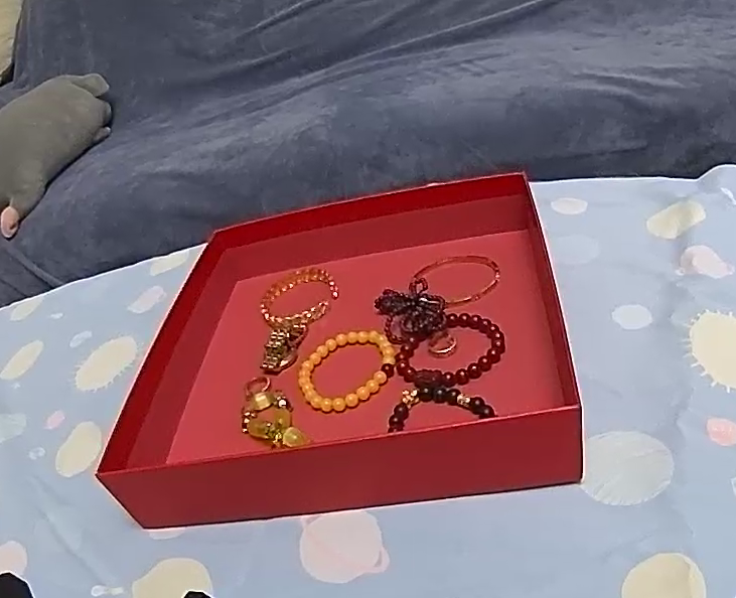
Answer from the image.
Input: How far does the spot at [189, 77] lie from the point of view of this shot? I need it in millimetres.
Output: Approximately 1346 mm.
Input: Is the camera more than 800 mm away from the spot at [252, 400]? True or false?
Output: False.
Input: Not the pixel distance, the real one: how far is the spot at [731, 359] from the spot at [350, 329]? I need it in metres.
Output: Approximately 0.237 m.
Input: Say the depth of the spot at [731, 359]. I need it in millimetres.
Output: Approximately 299 mm.
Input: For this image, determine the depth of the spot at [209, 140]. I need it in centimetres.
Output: Approximately 106.5 cm.
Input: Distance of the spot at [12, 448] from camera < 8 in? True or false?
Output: False.
